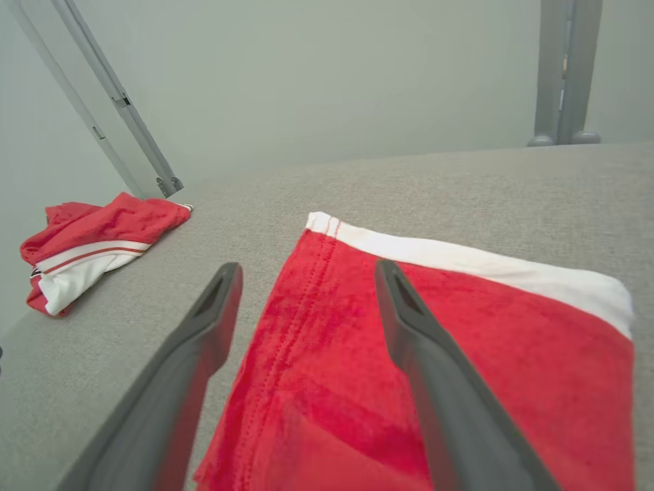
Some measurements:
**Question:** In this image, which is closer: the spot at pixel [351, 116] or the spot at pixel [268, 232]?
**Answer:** The spot at pixel [268, 232] is nearer the lens.

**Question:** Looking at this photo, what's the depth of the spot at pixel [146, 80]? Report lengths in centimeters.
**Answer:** The camera is 84.4cm from the spot at pixel [146, 80].

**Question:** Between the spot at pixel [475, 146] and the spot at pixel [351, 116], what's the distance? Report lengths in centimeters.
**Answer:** About 24.6cm.

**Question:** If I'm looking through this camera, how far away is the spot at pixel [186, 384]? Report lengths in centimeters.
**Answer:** The camera is 6.6cm from the spot at pixel [186, 384].

